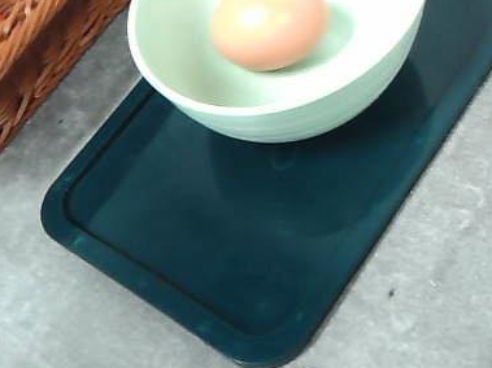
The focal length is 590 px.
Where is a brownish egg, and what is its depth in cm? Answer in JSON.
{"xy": [268, 22], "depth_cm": 27.3}
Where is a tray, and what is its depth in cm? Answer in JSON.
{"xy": [249, 237], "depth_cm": 27.3}
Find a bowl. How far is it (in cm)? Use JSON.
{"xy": [277, 57], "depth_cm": 27.9}
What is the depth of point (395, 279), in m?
0.25
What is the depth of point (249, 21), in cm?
27.6
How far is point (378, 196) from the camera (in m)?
0.27
